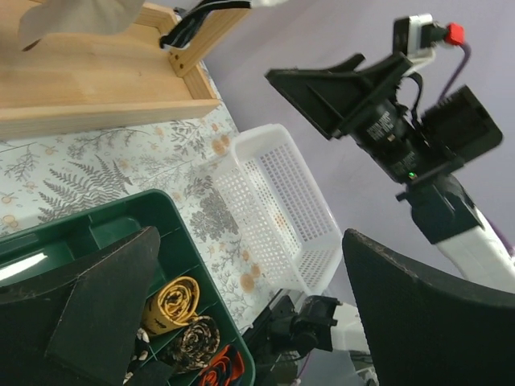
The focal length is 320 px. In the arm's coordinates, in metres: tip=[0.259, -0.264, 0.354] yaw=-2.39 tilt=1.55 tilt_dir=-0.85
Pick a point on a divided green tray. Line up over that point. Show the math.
Divided green tray: at (67, 239)
Where the gripper would land: (10, 341)
Gap right in the image ≈ 0.007 m
Gap up in the image ≈ 0.116 m
Image right, in the arm's axes = (cos(yaw), sin(yaw)) = (cos(-2.39), sin(-2.39)) = (-0.731, -0.683)
Image up, in the arm's axes = (-sin(yaw), cos(yaw)) = (0.683, -0.731)
Move = gap right × image right + gap up × image up = 0.007 × (-0.731, -0.683) + 0.116 × (0.683, -0.731) = (0.074, -0.090) m
New position = tip + move = (0.259, -0.264) + (0.074, -0.090) = (0.333, -0.354) m
Length of the move = √(0.074² + (-0.090)²) = 0.117 m
Already lined up (within 0.02 m)? 0.117 ≥ 0.02, so no
